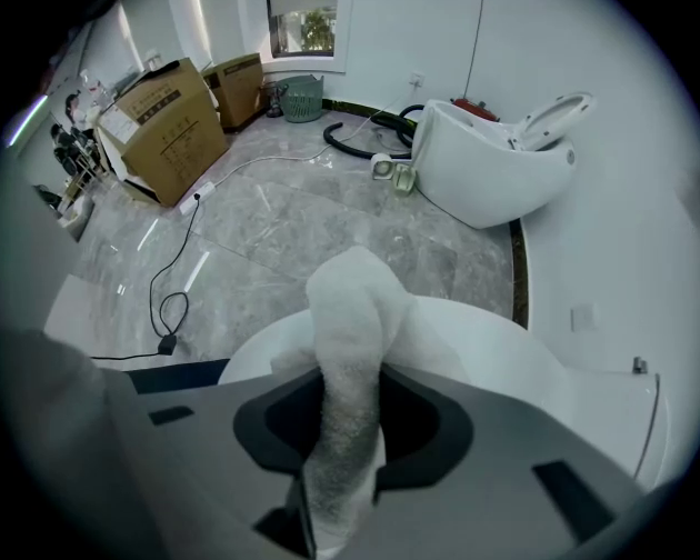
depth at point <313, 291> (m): 0.105
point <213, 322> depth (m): 0.525
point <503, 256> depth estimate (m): 0.715
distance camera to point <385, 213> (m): 0.723
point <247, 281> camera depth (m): 0.581
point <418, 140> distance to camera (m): 0.569
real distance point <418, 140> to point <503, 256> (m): 0.741
